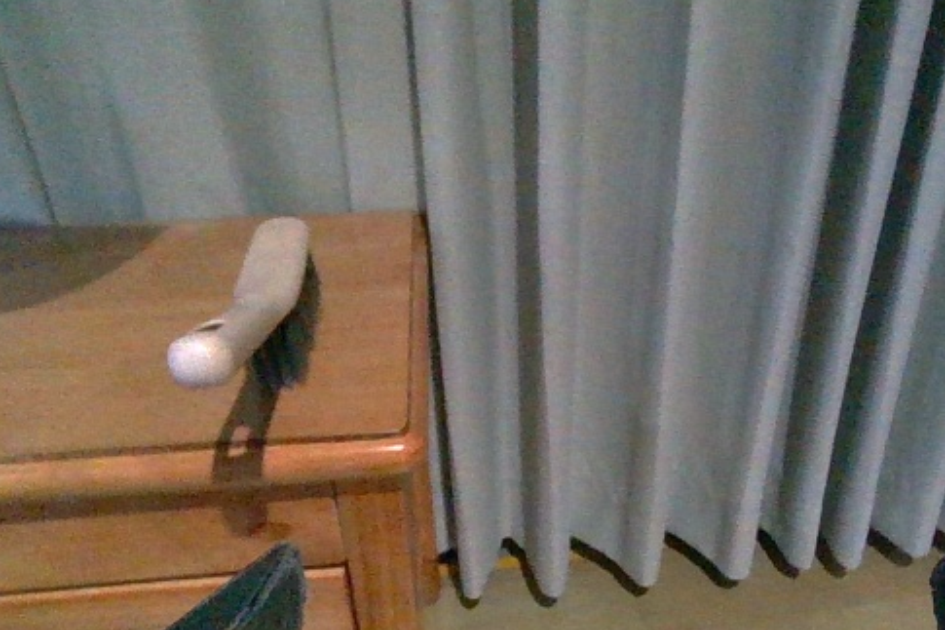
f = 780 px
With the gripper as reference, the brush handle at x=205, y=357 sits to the left.
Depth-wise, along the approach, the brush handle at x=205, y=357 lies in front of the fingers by 0.256 m.
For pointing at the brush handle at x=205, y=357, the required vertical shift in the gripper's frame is down.
